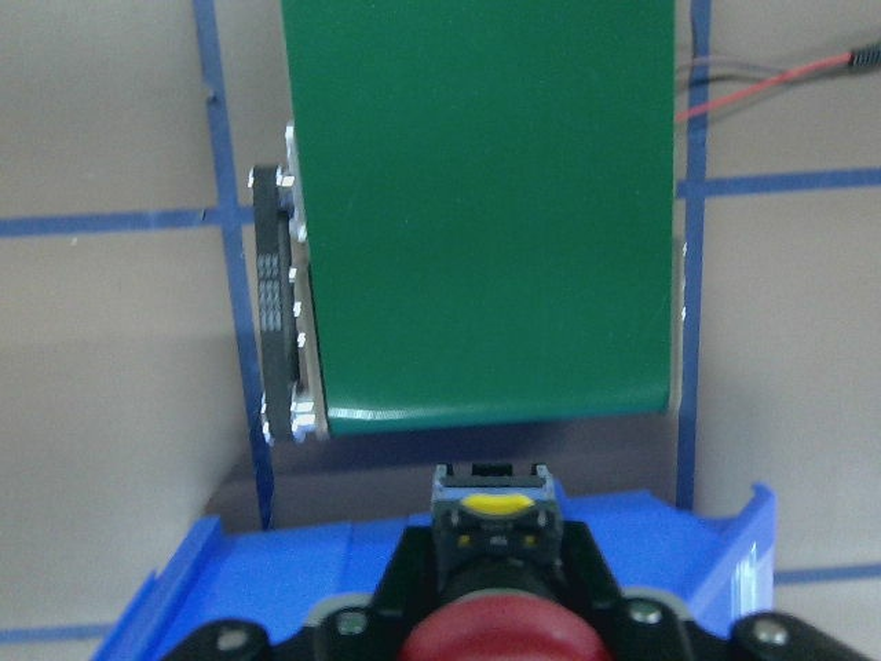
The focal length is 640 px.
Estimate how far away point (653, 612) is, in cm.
11.2
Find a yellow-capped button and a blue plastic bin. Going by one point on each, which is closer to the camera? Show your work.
Yellow-capped button: at (485, 503), depth ≈ 14.3 cm
Blue plastic bin: at (262, 577), depth ≈ 31.2 cm
Depths: 14.3 < 31.2
Closer to the camera: yellow-capped button
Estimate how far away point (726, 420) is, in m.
0.359
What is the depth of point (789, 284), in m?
0.343
